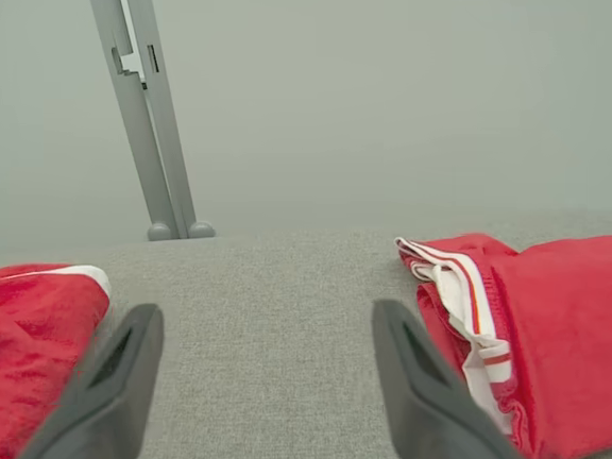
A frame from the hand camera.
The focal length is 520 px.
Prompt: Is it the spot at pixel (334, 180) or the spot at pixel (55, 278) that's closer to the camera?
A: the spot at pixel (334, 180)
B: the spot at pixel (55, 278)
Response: B: the spot at pixel (55, 278)

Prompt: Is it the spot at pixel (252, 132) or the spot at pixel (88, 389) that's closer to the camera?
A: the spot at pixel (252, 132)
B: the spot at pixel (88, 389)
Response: B: the spot at pixel (88, 389)

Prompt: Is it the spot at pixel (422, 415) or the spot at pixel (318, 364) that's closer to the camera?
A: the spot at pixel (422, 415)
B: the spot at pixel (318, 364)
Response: A: the spot at pixel (422, 415)

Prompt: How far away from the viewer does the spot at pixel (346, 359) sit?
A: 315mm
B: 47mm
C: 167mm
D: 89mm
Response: A: 315mm

